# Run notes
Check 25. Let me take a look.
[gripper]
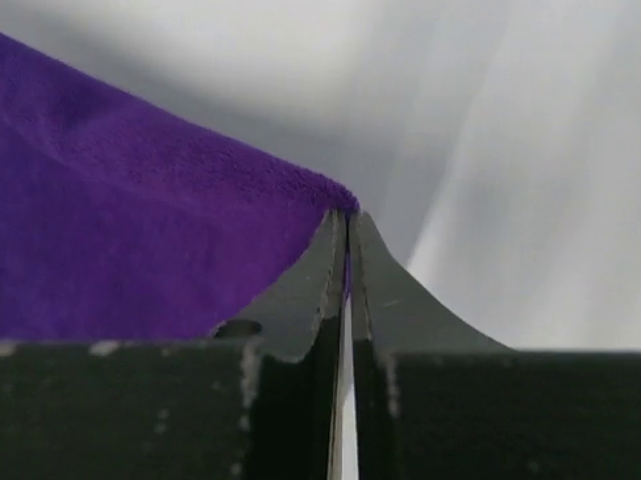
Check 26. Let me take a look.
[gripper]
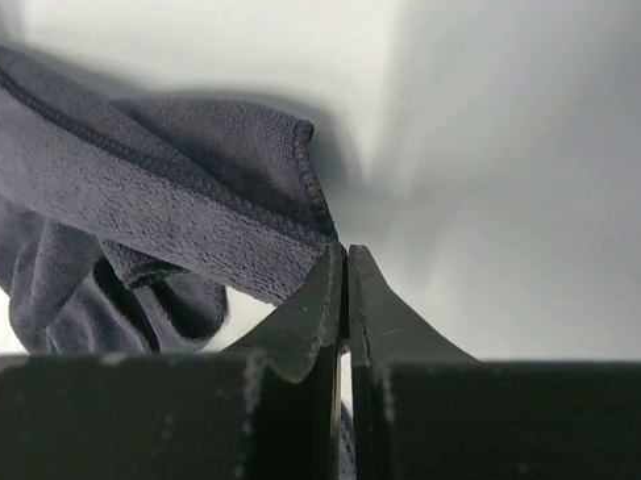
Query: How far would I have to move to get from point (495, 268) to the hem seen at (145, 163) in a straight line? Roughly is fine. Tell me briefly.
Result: Around 14 cm, point to point.
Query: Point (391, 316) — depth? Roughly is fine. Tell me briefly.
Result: 10 cm from the camera.
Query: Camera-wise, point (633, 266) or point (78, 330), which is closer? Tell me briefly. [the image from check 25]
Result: Point (633, 266), it seems.
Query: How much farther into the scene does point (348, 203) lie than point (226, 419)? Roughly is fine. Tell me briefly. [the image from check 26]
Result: I'd say 15 cm.
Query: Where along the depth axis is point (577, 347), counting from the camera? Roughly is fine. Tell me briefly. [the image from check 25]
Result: Looks like 20 cm.
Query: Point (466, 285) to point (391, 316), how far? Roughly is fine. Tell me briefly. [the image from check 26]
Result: Best guess: 8 cm.
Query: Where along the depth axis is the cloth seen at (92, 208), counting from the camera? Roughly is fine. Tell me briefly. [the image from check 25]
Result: Looks like 26 cm.
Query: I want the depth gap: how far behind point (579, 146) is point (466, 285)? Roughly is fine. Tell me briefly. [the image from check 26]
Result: 3 cm.
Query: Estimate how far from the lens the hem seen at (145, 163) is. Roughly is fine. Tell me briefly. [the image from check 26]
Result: The hem seen at (145, 163) sits about 20 cm away.
